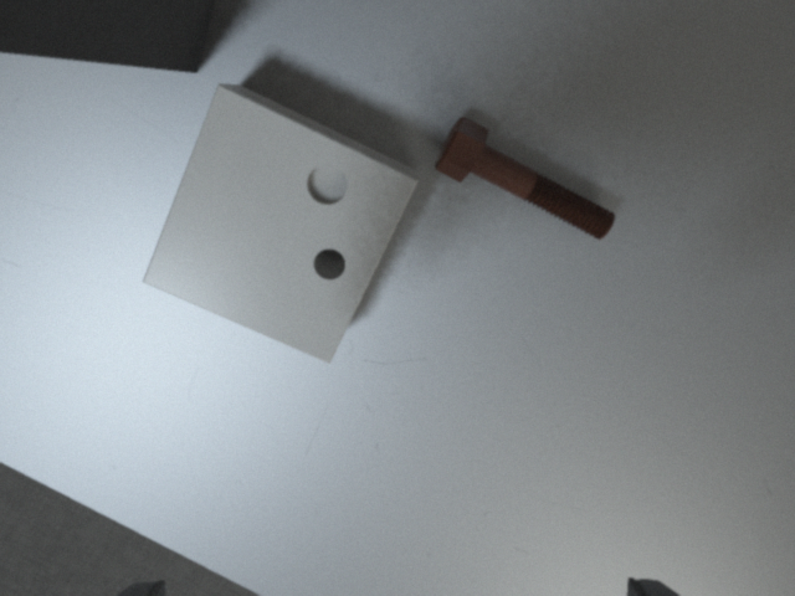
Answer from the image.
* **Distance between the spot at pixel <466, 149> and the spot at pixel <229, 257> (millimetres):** 76
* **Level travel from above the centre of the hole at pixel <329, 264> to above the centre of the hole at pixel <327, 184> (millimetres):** 23
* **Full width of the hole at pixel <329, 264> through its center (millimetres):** 9
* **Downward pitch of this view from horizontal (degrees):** 73
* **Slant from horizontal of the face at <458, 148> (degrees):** 1
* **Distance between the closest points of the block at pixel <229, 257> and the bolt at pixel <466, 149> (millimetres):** 6
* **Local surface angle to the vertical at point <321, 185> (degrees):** 90
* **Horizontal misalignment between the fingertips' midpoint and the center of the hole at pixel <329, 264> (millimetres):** 48
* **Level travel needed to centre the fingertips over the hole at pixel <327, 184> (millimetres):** 70
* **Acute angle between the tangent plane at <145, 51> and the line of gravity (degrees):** 0
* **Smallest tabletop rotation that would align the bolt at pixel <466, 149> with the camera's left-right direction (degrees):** 27
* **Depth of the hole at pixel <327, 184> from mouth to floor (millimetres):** 3
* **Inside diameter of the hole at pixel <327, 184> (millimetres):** 12
